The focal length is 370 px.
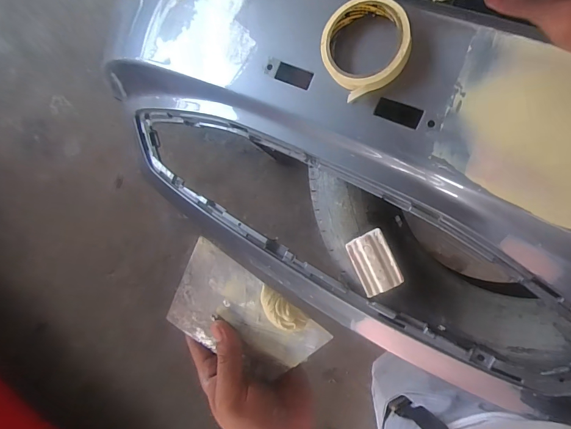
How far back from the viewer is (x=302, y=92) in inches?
17.36

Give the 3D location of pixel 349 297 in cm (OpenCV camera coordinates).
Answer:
(8.2, 10.5, 46.3)

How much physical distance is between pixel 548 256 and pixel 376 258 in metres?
0.174

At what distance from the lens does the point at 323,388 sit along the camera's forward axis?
1330 millimetres

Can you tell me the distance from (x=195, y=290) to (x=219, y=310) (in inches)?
0.97

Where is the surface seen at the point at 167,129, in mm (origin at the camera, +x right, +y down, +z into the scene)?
(-429, -309, 1397)

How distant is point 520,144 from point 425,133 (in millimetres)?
88

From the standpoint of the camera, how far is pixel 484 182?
1.145ft

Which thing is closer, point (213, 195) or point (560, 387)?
point (560, 387)

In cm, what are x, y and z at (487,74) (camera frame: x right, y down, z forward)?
(19.9, -13.9, 35.1)

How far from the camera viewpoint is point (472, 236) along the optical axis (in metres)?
0.378

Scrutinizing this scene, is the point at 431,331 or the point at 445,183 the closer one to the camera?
the point at 445,183

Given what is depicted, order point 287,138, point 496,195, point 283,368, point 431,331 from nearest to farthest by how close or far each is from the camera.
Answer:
point 283,368 → point 496,195 → point 431,331 → point 287,138

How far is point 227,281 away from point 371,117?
0.238 metres

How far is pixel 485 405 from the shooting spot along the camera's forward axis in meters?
0.477

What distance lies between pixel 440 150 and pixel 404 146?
37 mm

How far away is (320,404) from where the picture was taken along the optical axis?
1.329 m

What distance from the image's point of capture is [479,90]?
13.90 inches

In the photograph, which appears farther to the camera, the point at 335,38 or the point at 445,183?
the point at 335,38

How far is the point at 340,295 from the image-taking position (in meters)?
0.469

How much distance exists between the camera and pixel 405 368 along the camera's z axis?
0.614 meters

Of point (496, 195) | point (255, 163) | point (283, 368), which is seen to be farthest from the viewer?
point (255, 163)

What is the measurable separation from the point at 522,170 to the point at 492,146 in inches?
1.37
